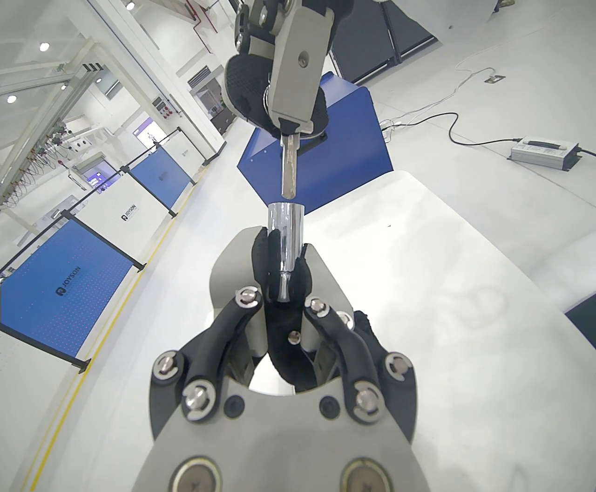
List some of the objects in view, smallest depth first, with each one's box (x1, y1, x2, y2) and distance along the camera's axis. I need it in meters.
blue box: [237, 72, 393, 213], 0.634 m
blue partition panel: [0, 221, 132, 356], 2.205 m
white partition panel: [76, 174, 168, 261], 3.443 m
blue partition panel: [130, 147, 190, 209], 4.479 m
white partition panel: [163, 132, 205, 178], 5.380 m

